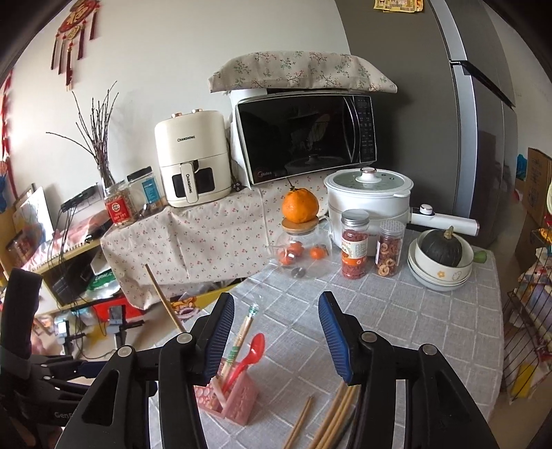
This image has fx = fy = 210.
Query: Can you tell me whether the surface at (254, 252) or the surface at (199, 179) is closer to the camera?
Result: The nearer one is the surface at (199, 179).
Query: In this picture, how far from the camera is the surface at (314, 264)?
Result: About 523mm.
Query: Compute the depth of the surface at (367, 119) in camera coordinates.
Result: Around 572mm.
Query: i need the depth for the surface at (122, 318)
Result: Estimated at 636mm.
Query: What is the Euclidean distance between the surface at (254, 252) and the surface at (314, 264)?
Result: My estimate is 252mm.
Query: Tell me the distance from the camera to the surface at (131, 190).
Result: It's 561mm away.
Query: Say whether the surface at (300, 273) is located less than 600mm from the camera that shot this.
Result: yes
